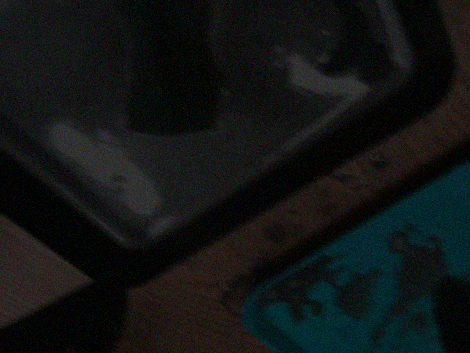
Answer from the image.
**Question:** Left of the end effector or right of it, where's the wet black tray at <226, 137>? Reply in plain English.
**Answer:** Left.

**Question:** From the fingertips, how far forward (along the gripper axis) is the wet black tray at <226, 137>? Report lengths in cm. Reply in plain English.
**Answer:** Roughly 13.9 cm ahead of the tips.

